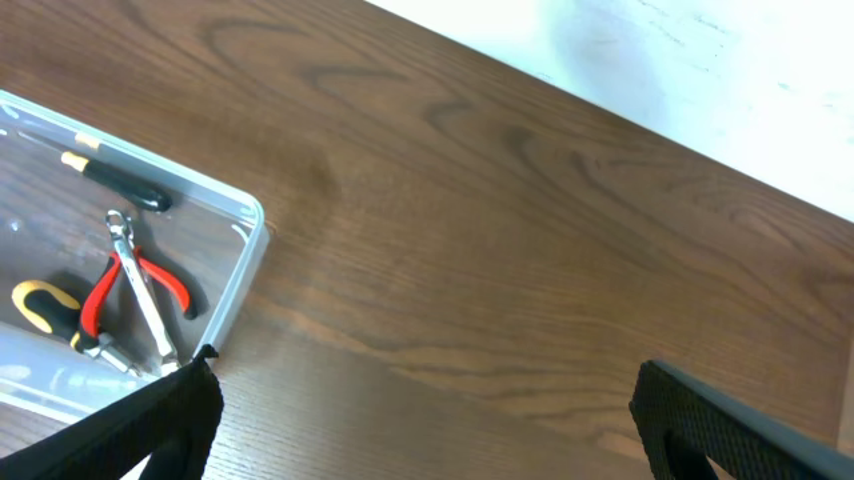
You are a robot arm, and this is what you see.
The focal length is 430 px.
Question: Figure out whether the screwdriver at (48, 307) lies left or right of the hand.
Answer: Hmm, left.

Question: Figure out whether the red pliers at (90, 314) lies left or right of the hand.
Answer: Hmm, left.

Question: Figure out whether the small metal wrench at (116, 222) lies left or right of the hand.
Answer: Hmm, left.

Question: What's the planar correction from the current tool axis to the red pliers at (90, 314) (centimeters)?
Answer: To line the gripper up with the red pliers at (90, 314) in its own frame, it should move 27.5 centimeters left and 13.2 centimeters down.

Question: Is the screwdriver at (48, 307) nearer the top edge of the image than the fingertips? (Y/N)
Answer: Y.

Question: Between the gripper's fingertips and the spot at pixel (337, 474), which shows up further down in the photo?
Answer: The spot at pixel (337, 474) is further down in the photo.

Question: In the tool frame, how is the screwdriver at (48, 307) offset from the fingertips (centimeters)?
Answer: Measured from the fingertips in the gripper frame, the screwdriver at (48, 307) lies 30.7 centimeters left, 12.5 centimeters down and 22.0 centimeters forward.

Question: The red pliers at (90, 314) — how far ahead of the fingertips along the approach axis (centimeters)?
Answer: It's 22.1 centimeters.

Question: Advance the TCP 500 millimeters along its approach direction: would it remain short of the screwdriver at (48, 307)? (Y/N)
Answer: N

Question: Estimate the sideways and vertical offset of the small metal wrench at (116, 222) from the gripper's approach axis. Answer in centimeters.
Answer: The gripper should go 28.6 centimeters left and 8.0 centimeters down.

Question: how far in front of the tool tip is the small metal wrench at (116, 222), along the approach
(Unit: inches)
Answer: Roughly 11.6 inches ahead of the tips.

